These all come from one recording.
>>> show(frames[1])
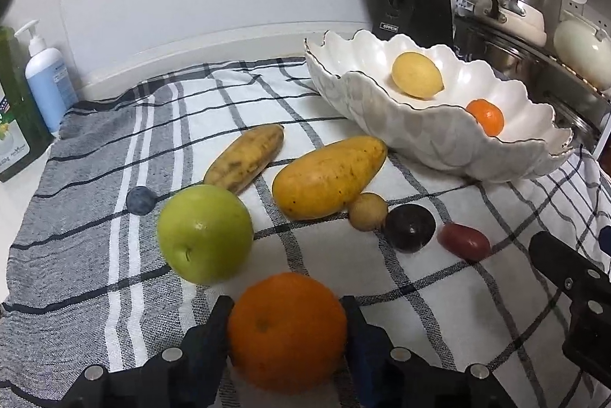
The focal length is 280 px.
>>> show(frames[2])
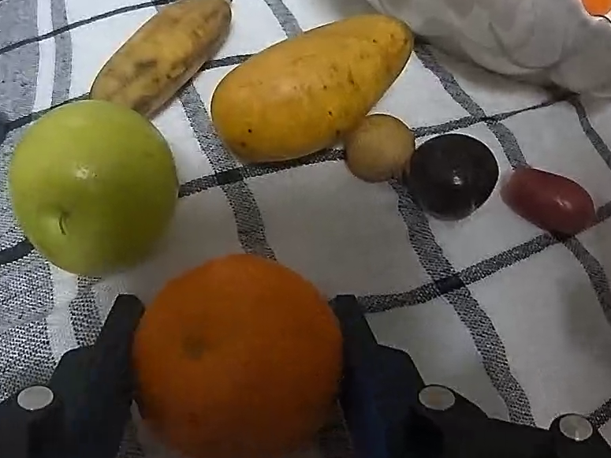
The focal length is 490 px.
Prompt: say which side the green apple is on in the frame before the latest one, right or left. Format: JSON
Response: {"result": "left"}

